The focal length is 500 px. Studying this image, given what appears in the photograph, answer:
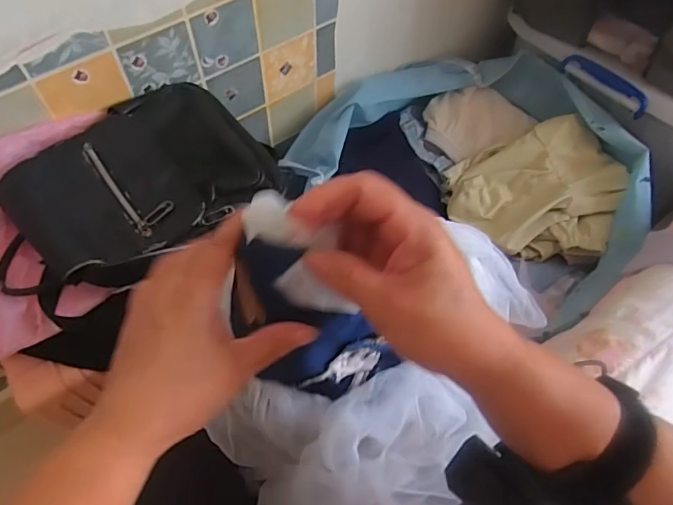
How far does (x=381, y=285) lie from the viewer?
0.784 ft

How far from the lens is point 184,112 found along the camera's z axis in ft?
2.158

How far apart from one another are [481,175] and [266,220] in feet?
2.543

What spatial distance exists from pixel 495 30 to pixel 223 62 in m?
0.625

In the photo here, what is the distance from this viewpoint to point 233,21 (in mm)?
700

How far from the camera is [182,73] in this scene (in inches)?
27.90

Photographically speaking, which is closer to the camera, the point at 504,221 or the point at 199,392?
the point at 199,392

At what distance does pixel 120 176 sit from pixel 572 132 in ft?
2.574

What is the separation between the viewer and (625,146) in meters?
0.885

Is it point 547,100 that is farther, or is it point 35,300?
point 547,100

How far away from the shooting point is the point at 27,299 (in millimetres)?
578

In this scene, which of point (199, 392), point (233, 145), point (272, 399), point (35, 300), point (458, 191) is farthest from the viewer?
point (458, 191)

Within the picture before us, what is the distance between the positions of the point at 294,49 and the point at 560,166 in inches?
20.86

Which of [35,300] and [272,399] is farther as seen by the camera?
[35,300]

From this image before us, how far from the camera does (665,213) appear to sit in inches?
41.16

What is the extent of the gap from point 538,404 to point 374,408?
0.169m

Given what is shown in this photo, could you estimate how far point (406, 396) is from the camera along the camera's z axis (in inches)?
15.21

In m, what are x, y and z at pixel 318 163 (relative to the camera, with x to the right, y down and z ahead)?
(-0.032, -0.157, 0.874)

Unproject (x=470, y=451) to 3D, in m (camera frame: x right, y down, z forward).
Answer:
(0.080, 0.118, 0.295)

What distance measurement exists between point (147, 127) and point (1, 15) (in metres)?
0.184

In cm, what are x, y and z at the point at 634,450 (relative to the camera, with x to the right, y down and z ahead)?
(14.2, 9.4, 23.6)

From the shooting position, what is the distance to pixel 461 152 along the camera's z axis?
1.022 m

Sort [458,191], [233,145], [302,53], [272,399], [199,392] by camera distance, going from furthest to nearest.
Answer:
1. [458,191]
2. [302,53]
3. [233,145]
4. [272,399]
5. [199,392]
